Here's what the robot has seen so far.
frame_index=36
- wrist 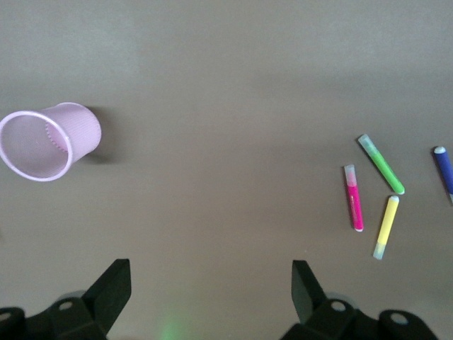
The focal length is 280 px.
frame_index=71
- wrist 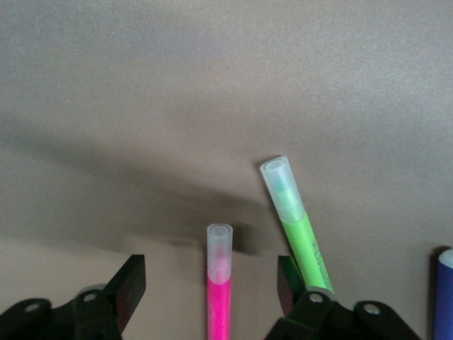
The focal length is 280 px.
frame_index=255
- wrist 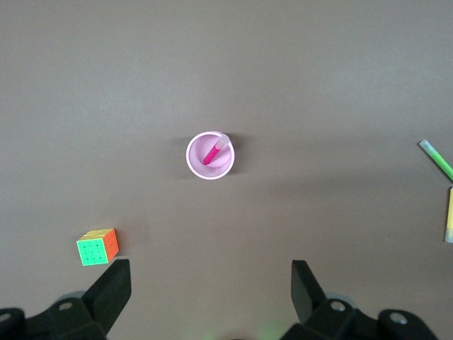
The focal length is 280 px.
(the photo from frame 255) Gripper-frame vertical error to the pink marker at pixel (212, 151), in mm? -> 70 up
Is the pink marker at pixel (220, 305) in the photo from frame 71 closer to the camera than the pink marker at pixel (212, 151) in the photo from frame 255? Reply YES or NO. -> YES
